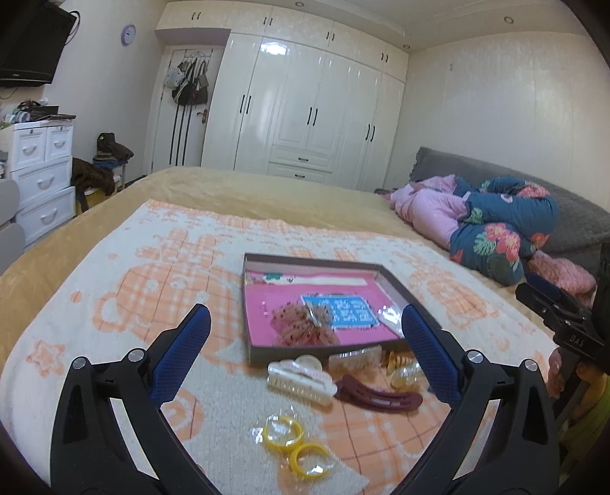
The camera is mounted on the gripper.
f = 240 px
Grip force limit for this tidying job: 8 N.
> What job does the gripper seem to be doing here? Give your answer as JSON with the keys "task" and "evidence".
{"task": "probably picking up small items and sorting them into or out of an open box", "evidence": "the open jaws face a box on the bed with small items inside it and in front of it"}
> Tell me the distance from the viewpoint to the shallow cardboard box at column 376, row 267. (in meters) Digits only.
0.512
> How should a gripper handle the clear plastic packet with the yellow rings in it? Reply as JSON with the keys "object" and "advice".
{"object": "clear plastic packet with yellow rings", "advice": "Pinch it gently across one of the rings, since the loose plastic alone may slip, and lift slowly."}
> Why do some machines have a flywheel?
A flywheel stores rotational energy, which helps keep the machine's speed steady.
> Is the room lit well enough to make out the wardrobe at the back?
Yes, the light is soft and a little dim, but the white wardrobe doors and their dark handles are clear to see.
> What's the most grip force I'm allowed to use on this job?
The grip force limit for this job is 8 N.
